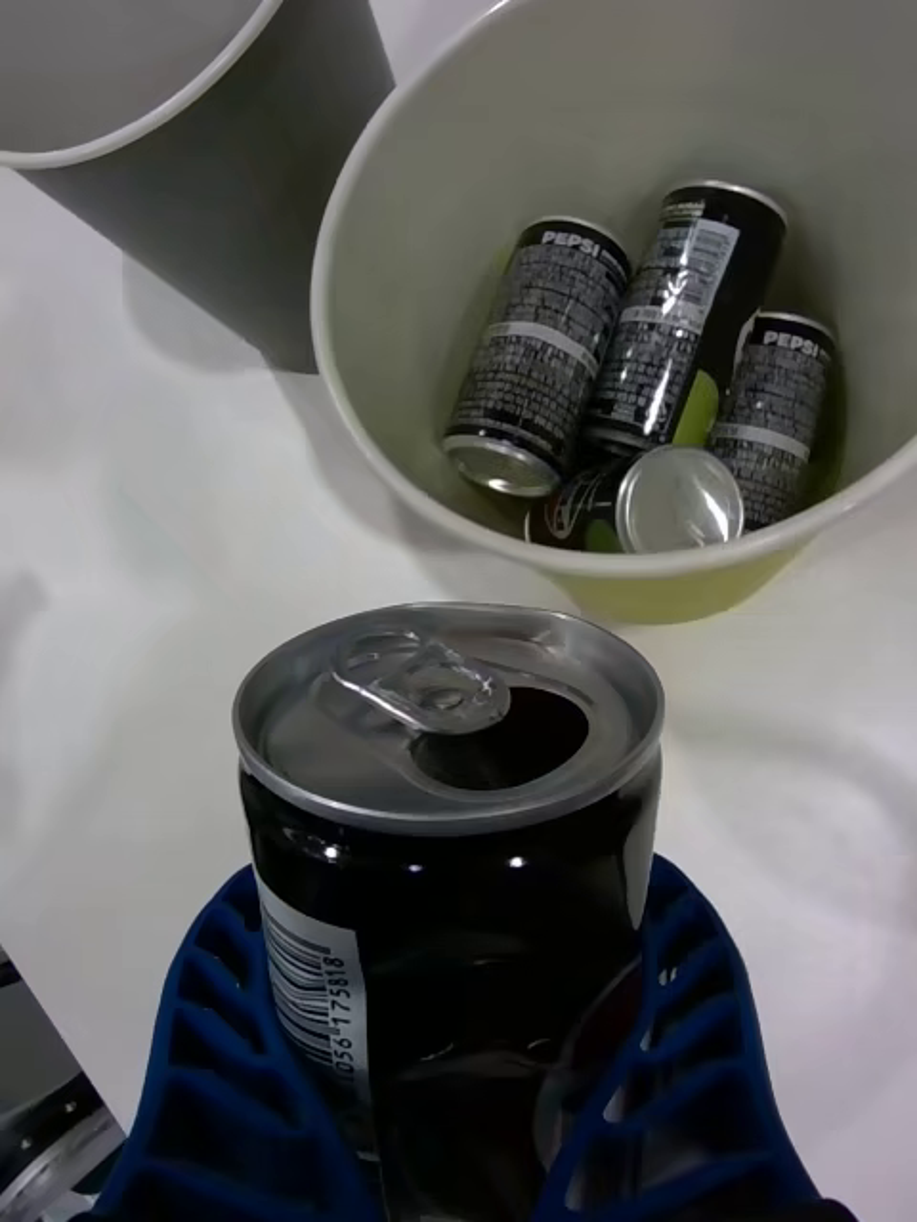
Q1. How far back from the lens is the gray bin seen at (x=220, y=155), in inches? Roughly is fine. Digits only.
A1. 12

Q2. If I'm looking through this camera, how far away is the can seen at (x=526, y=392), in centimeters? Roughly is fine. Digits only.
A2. 29

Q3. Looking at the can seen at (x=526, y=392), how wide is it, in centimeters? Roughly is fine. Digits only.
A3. 5

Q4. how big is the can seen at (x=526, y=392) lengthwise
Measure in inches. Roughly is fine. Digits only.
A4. 4

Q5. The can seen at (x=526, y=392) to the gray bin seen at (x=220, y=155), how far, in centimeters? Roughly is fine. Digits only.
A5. 17

